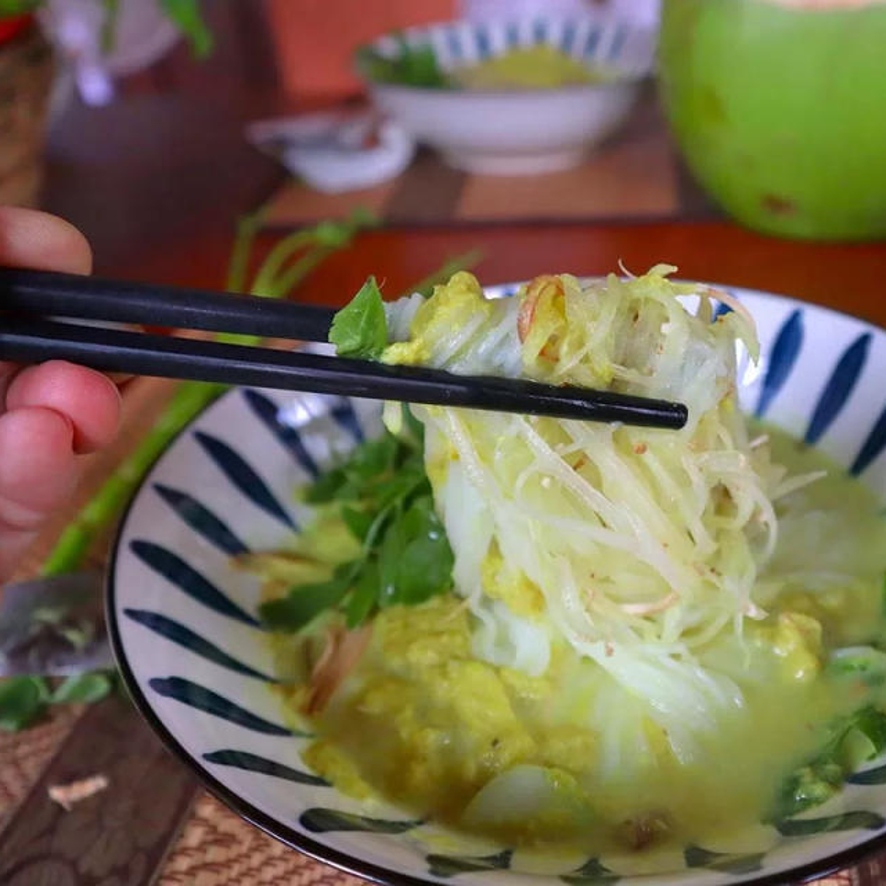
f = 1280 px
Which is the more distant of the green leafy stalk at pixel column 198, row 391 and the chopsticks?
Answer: the green leafy stalk
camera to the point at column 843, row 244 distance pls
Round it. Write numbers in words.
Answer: forty-six centimetres
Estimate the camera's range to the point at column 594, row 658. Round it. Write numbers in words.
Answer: thirty centimetres
